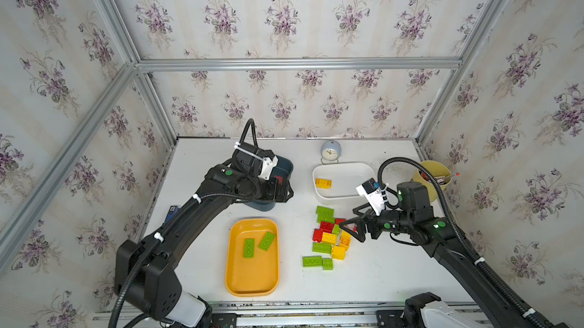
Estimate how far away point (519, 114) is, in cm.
78.5
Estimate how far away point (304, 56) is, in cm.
102.0
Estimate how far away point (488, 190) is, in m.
0.899
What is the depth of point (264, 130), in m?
1.252
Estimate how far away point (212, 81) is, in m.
1.094
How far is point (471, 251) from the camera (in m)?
0.507
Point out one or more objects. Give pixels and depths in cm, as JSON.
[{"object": "green lego brick", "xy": [323, 214], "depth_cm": 98.0}, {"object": "small green lego brick", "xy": [328, 263], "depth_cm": 85.2}, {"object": "yellow plastic tray", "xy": [253, 247], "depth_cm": 90.8}, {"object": "yellow lego brick pile", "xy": [338, 252], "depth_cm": 86.5}]
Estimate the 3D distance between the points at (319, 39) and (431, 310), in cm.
91.2
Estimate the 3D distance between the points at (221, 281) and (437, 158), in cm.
102.9
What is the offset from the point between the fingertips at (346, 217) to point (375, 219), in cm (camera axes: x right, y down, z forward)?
5.5, -1.1, -8.8
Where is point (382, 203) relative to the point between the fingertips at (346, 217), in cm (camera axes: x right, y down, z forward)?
7.6, -5.2, -7.6
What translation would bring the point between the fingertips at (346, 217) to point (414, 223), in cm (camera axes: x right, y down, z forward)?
12.0, -1.8, -15.9
